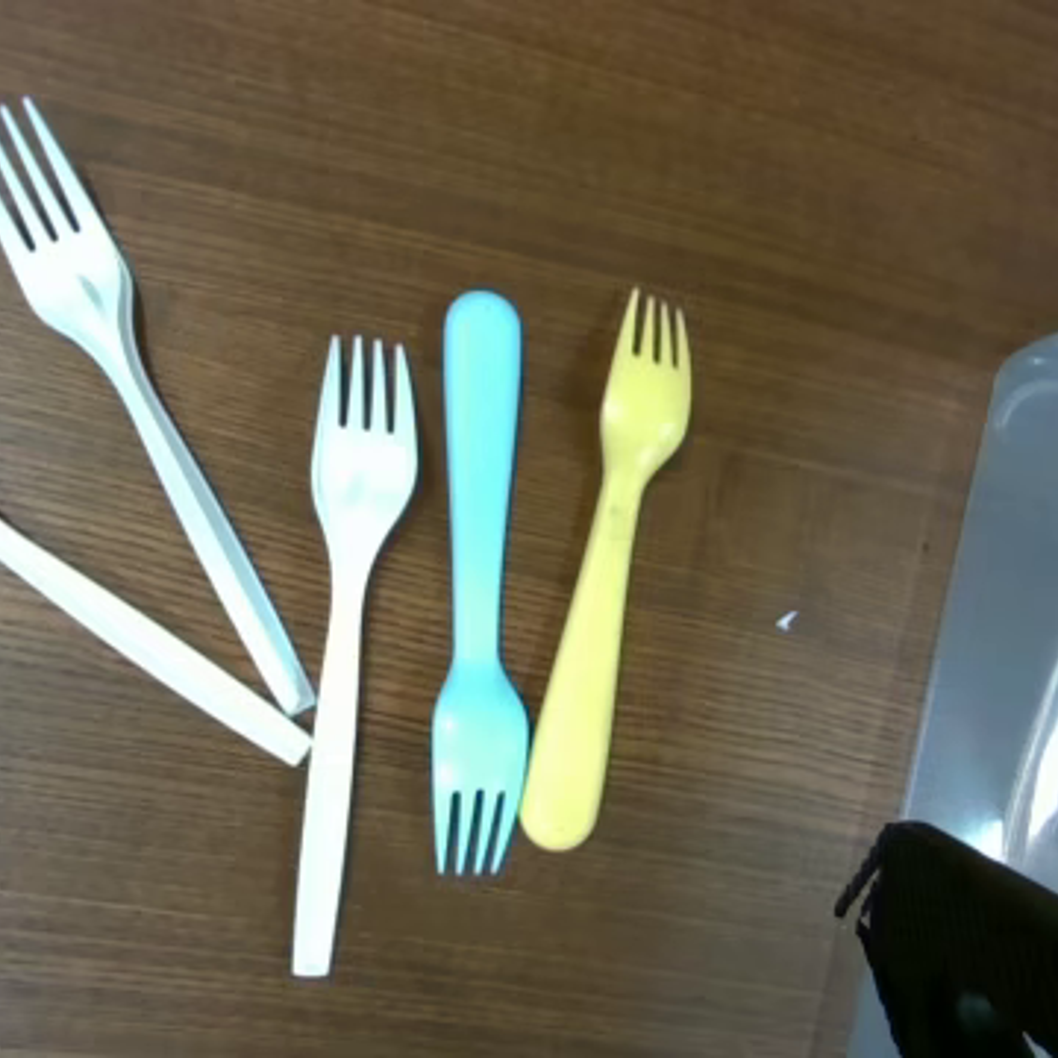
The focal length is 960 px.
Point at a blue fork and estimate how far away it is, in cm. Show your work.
Pixel: (477, 730)
Edges: (480, 292), (480, 874)
Span in pixels = 874 - 292 = 582 px
Physical span ~ 15.7 cm
Depth = focal length * physical span / span in pixels = 960 * 15.7 / 582 = 25.9 cm
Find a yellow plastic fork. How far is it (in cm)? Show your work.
Pixel: (648, 383)
Edges: (554, 850), (667, 307)
Span in pixels = sqrt((667 - 554)**2 + (850 - 307)**2) = 555 px
Physical span ~ 15.8 cm
Depth = focal length * physical span / span in pixels = 960 * 15.8 / 555 = 27.3 cm
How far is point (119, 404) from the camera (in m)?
0.253
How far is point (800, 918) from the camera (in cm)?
26.6
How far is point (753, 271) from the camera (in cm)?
29.3
